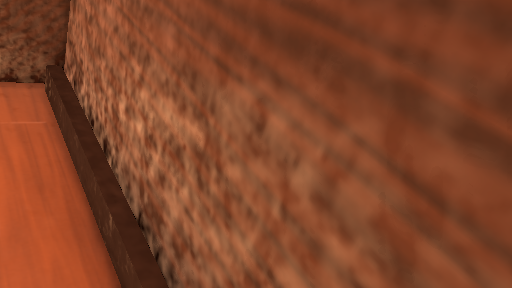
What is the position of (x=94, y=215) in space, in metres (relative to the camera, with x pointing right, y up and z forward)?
(-0.411, -0.182, 1.070)

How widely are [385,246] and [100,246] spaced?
0.77 metres

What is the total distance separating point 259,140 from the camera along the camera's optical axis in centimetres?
61.1

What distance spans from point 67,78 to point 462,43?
135.2 cm

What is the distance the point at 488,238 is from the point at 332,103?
0.21 metres

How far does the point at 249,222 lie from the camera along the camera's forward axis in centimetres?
64.1

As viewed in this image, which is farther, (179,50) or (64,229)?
(64,229)

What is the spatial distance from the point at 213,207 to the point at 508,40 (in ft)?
1.69

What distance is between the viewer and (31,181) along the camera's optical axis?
111.2 cm

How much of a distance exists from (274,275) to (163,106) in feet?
1.44

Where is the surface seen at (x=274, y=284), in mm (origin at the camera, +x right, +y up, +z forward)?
(26, -200, 598)

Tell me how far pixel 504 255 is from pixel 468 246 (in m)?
0.03

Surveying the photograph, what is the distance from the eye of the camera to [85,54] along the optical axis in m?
1.32

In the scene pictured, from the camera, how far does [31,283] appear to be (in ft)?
2.84

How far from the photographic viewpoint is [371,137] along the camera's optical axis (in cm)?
45.0

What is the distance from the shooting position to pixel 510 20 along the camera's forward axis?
0.34m

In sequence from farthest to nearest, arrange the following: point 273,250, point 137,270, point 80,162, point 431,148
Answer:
1. point 80,162
2. point 137,270
3. point 273,250
4. point 431,148

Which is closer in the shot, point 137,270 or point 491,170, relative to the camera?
point 491,170

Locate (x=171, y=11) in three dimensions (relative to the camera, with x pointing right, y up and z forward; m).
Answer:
(-0.165, 0.259, 0.821)

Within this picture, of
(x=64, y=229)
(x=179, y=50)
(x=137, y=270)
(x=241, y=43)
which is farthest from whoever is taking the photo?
(x=64, y=229)

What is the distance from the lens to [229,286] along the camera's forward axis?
0.70m

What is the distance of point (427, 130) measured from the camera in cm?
39.8

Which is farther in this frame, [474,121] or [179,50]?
[179,50]
